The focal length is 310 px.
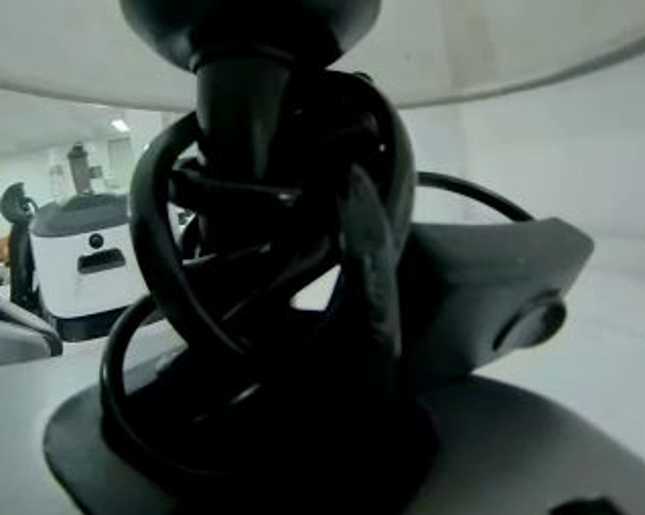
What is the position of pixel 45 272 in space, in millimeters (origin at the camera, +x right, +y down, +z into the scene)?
(-930, 119, 824)

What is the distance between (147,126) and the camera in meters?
1.560

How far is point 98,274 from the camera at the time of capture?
916 millimetres

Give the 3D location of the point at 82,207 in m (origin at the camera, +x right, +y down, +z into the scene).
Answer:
(-0.846, -0.129, 0.880)

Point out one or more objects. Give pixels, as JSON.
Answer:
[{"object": "black cord", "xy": [149, 230]}]

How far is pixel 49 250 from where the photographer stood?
0.815m

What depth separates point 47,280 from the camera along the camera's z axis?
83.1 centimetres

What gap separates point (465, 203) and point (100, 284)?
3.922ft

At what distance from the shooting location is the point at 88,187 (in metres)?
1.026

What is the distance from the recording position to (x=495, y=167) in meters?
0.743

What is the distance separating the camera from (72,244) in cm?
84.8

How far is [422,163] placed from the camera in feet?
2.414

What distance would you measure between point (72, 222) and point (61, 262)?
0.485 feet
